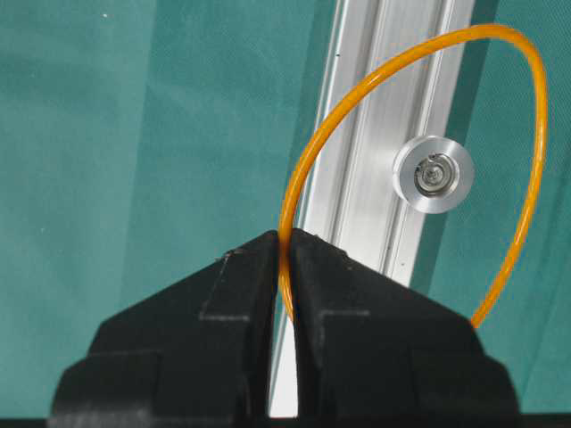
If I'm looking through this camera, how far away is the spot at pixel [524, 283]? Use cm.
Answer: Approximately 33.7 centimeters.
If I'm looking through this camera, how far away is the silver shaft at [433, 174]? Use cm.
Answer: Approximately 25.1 centimeters.
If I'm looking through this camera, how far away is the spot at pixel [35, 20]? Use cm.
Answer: Approximately 28.1 centimeters.
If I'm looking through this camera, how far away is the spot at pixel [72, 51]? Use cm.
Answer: Approximately 28.6 centimeters.
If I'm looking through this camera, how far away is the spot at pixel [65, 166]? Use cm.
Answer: Approximately 30.0 centimeters.
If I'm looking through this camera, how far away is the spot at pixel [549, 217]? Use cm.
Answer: Approximately 32.7 centimeters.
